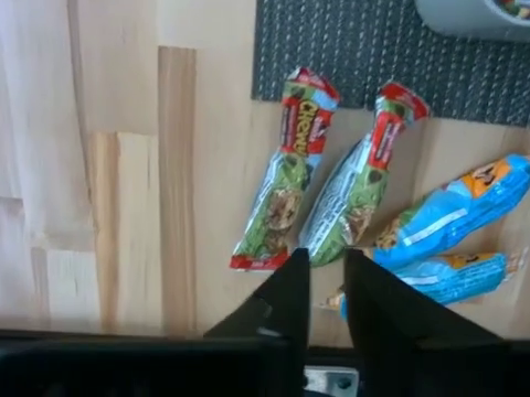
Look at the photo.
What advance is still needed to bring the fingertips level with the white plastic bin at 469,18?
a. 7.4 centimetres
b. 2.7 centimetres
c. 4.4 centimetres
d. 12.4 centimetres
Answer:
a
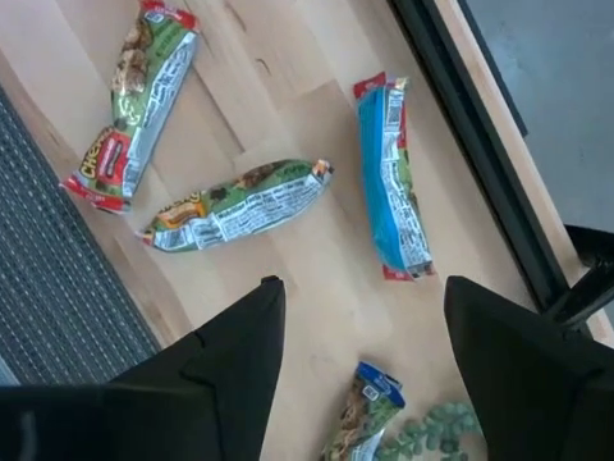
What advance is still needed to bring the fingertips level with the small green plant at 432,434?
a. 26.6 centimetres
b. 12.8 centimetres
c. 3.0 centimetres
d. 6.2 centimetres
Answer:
b
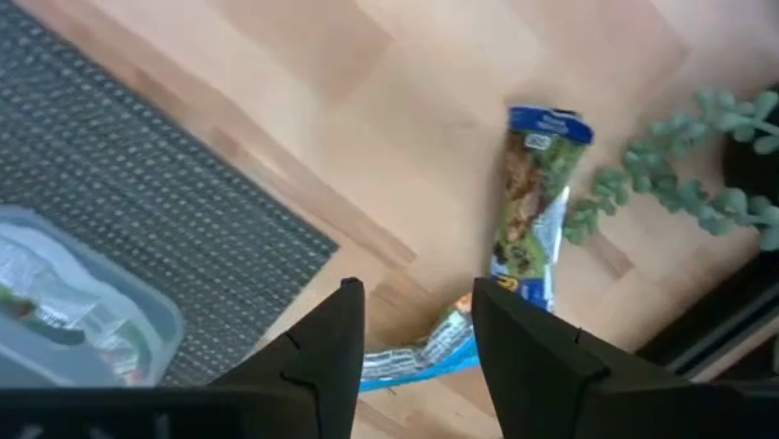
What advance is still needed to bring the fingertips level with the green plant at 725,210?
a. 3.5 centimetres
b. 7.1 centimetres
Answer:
b
